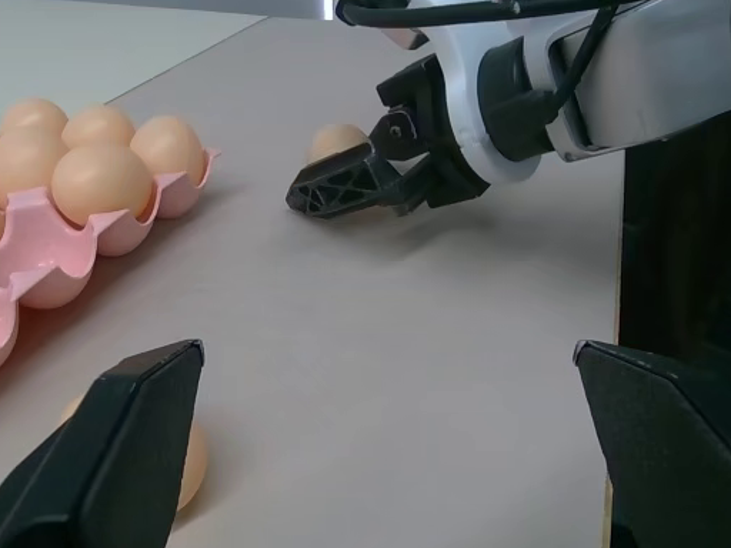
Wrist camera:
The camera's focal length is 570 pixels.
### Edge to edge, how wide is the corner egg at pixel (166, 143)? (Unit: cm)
3.5 centimetres

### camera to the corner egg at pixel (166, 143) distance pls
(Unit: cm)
28.7 centimetres

